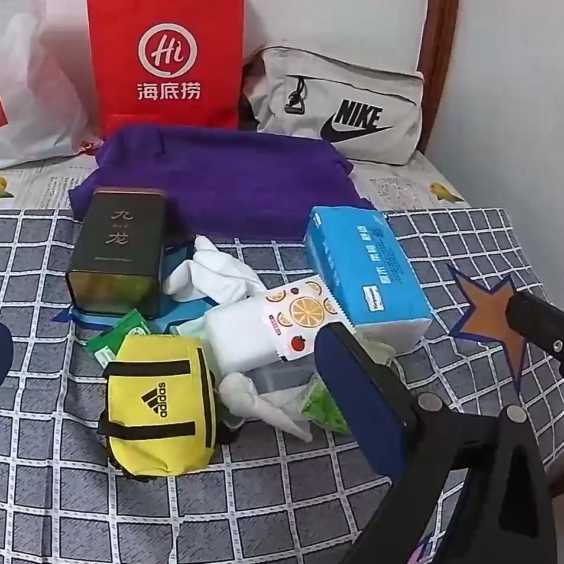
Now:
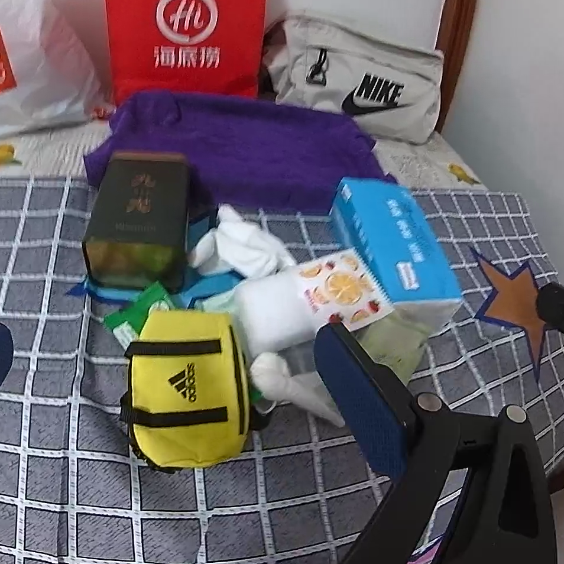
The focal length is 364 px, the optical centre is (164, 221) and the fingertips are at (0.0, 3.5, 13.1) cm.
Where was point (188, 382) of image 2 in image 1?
[160, 400]
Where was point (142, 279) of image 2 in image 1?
[122, 306]
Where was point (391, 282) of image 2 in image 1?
[355, 305]
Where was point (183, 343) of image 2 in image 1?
[154, 364]
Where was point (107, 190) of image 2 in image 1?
[90, 224]
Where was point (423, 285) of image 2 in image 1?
[389, 307]
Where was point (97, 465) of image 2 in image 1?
[78, 473]
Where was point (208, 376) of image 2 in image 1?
[178, 394]
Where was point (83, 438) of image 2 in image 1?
[66, 449]
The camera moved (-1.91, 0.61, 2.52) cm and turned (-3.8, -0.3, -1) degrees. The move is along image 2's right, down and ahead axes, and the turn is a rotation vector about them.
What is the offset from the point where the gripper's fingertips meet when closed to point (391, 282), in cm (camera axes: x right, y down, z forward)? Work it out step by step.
In image 1: (355, 305)
Lens distortion: too large to triangulate
Estimated depth: about 24.2 cm
Right of the camera: about 17.7 cm
Down from the camera: about 4.8 cm
Offset = (right, down, depth) - fingertips = (17.7, 4.8, 24.2) - (0.0, 3.5, 13.1) = (17.7, 1.3, 11.1) cm
Between the fingers? no
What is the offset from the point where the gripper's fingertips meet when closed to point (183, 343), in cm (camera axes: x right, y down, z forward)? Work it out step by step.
In image 1: (154, 364)
Lens distortion: small
Corrected for the turn = (154, 364) rotated by (3.8, 0.3, 1) degrees = (154, 337)
Shift in x = 154 - 183 = -29 px
Pixels from centre = 154 - 164 = -10 px
Depth = (focal length * move right - pixels from centre * move ahead) / shift = (364 * (-1.91) - (-10) * 2.52) / (-29) = (-695.24 - (-25.2)) / (-29) = -670.04 / (-29) = 23.1 cm
Right of the camera: about 1.3 cm
Down from the camera: about 8.1 cm
Offset = (right, down, depth) - fingertips = (1.3, 8.1, 23.1) - (0.0, 3.5, 13.1) = (1.3, 4.6, 10.0) cm
Between the fingers? no
